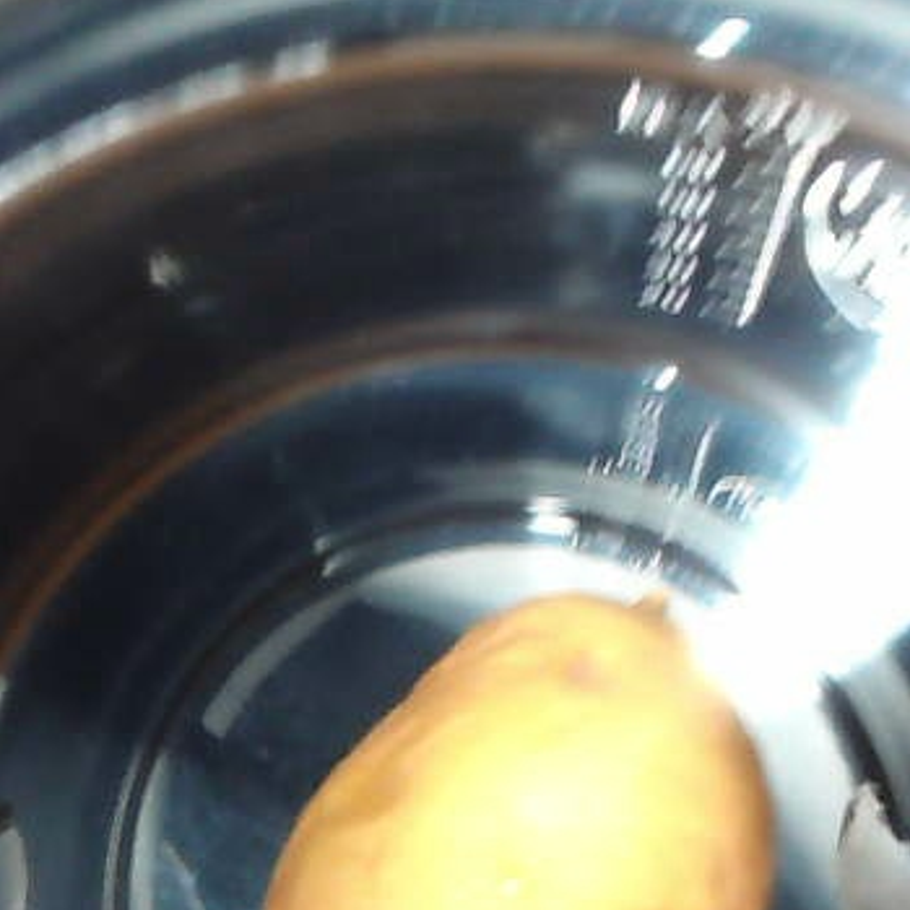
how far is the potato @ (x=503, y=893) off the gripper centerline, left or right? 0.8 cm right.
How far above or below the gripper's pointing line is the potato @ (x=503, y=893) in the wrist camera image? 0.6 cm down.
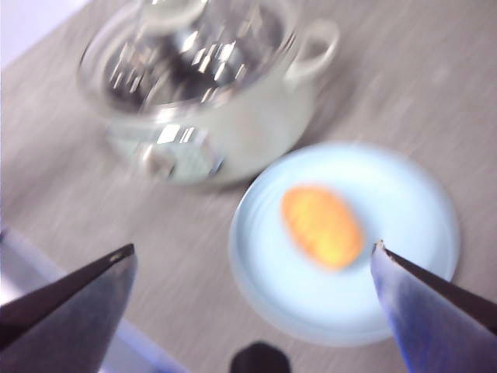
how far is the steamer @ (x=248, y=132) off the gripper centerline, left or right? 0.5 cm left.
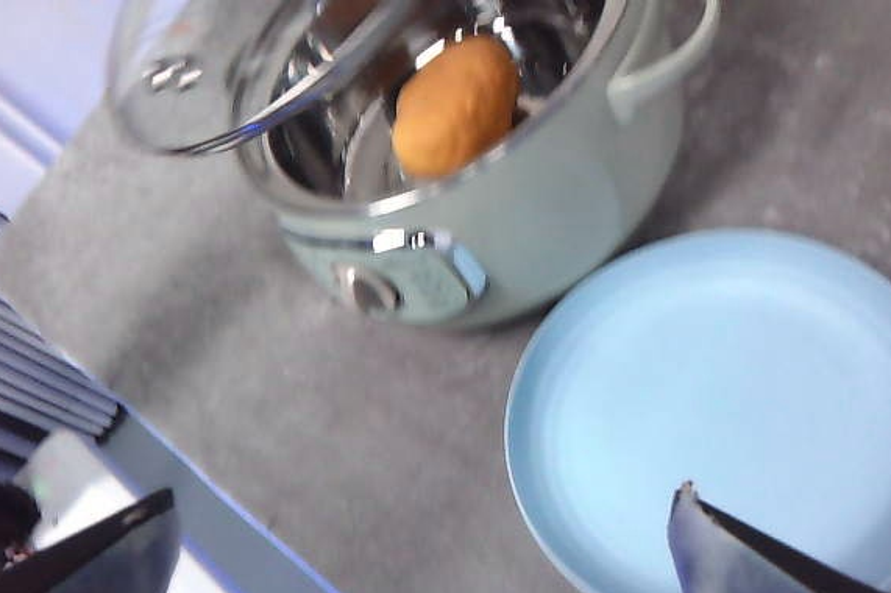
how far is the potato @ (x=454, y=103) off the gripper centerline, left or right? 1.6 cm right.
